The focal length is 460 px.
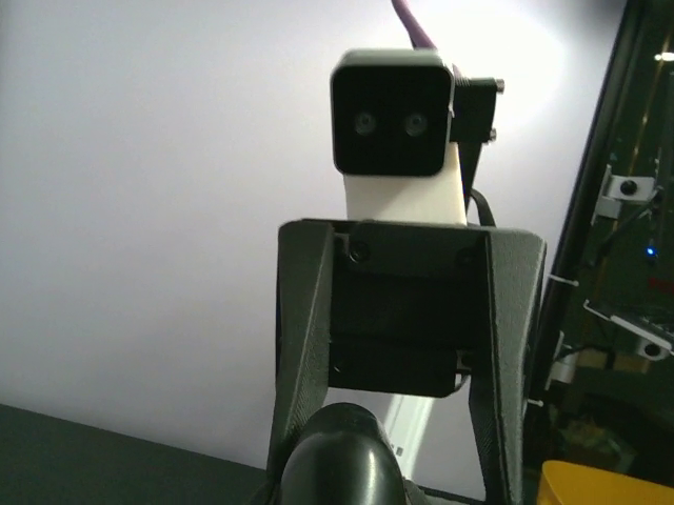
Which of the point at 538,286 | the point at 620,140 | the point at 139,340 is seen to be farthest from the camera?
the point at 139,340

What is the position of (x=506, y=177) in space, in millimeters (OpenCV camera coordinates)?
(267, -119, 722)

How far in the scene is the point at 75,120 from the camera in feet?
2.46

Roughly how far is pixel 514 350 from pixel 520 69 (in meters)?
0.70

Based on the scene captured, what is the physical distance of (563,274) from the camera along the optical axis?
0.72m

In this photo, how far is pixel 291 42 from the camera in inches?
28.49

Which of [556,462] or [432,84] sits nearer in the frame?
[432,84]

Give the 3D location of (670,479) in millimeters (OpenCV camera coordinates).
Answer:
(1849, 1259, 2495)

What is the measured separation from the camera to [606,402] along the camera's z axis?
2.49 meters

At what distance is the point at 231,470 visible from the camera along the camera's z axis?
0.73 meters

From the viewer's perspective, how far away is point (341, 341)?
0.18m

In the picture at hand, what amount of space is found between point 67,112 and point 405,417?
27.94 inches

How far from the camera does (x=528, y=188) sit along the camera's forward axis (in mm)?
722

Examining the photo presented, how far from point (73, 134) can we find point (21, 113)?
0.312ft

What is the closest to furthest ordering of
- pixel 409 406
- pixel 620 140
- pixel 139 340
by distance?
1. pixel 409 406
2. pixel 620 140
3. pixel 139 340

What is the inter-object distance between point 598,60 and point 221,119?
1.950ft

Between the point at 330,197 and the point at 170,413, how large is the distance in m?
0.46

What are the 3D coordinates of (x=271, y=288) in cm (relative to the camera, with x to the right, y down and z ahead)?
(-10.9, 6.0, 75.7)

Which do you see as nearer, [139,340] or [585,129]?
[585,129]

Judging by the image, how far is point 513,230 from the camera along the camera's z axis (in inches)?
6.10

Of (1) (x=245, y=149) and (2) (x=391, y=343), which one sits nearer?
(2) (x=391, y=343)

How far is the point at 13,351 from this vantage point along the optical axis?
2.582 feet

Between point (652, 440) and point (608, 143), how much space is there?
252.8cm
